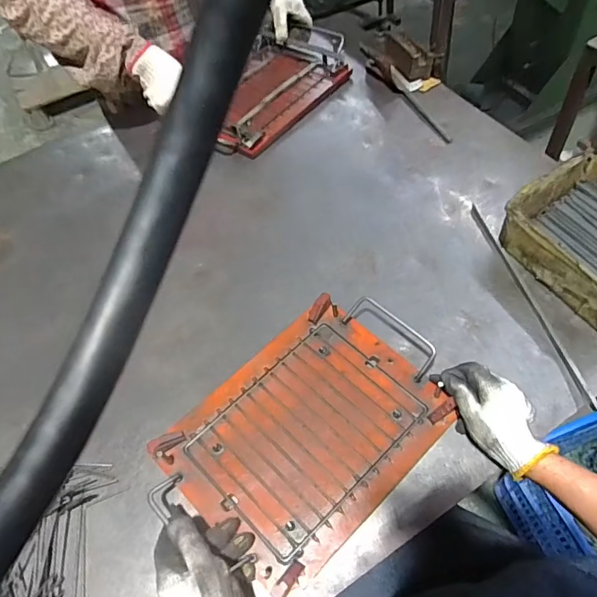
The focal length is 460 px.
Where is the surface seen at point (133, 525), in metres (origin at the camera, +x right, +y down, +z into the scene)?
(-0.187, 0.264, 0.519)

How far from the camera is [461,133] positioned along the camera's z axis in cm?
84.3

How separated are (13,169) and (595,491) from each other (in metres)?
1.031

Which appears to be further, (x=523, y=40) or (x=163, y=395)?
(x=523, y=40)

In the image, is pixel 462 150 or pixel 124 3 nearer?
pixel 462 150

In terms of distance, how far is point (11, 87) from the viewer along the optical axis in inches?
95.12

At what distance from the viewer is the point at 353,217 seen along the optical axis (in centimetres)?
75.4

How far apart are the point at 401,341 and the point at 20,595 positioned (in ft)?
1.732

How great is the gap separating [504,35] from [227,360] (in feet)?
6.553

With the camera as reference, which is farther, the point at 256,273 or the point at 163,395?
the point at 256,273

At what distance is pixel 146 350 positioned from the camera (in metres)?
0.649

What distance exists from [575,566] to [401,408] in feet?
0.881

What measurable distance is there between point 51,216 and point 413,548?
79.3 centimetres

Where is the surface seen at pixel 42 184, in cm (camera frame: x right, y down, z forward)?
(-43.9, -18.9, 87.9)

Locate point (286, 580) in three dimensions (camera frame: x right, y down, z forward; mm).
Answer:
(-11, 294, 448)

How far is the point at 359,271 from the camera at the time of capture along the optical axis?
691 mm

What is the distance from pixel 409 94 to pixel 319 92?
172mm

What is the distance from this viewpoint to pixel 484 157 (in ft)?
2.669

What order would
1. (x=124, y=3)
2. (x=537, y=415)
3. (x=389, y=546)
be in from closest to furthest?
1. (x=389, y=546)
2. (x=537, y=415)
3. (x=124, y=3)

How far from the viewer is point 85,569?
1.645 ft

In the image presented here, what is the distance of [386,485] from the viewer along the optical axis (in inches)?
19.67

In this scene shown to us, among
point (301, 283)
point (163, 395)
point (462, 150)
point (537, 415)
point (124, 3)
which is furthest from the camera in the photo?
point (124, 3)

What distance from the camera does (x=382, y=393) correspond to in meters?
0.563
